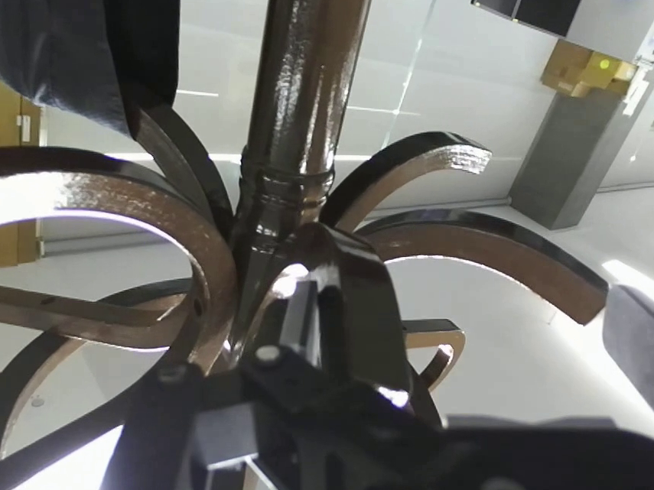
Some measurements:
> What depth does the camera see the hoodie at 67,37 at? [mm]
about 236 mm
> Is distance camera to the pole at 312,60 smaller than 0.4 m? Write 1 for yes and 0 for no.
1
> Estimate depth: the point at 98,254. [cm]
about 245.2 cm
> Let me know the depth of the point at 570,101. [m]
about 4.192 m
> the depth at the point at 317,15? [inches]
about 7.6 in
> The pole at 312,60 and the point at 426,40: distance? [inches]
about 124.4 in
